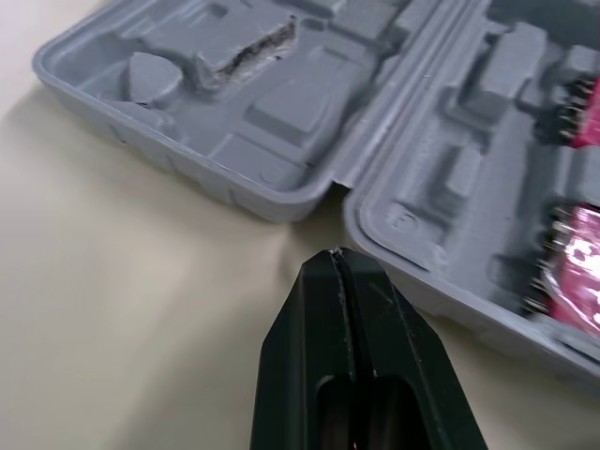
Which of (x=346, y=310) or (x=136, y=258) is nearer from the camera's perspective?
(x=346, y=310)

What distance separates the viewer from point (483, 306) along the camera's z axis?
0.307ft

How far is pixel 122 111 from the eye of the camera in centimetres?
12.5

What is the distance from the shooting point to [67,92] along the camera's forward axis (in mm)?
123

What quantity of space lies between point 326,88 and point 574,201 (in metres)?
0.099

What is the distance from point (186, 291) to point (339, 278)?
54 mm

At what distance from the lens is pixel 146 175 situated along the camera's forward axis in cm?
12.6

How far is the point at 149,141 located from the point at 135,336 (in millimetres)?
60

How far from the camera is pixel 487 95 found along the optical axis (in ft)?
0.475

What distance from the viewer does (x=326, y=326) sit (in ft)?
0.205

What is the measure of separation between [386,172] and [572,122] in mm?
92

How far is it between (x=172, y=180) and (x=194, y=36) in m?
0.072

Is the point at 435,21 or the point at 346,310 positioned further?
the point at 435,21

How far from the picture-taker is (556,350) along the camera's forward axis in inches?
3.52

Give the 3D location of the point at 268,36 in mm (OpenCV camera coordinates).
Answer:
(-15, -82, 157)

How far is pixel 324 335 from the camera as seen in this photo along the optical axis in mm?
61

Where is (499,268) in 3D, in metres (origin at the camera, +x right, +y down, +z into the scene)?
(0.062, 0.013, 0.116)

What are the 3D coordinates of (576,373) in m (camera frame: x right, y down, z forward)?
(0.068, 0.037, 0.092)

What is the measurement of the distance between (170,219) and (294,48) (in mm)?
98

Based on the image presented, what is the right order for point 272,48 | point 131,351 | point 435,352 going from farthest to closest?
point 272,48 > point 131,351 > point 435,352

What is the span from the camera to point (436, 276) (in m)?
0.100

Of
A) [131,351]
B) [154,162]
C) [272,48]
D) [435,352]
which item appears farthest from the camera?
[272,48]

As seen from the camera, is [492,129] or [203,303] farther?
[492,129]
